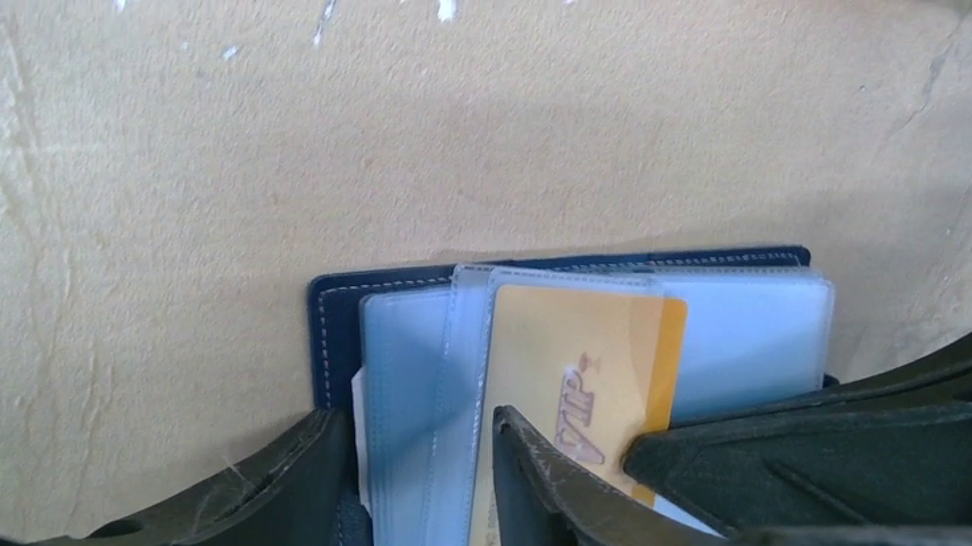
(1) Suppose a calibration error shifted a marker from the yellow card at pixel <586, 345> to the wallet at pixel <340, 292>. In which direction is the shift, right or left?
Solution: left
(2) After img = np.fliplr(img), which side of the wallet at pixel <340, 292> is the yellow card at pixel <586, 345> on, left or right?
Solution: left
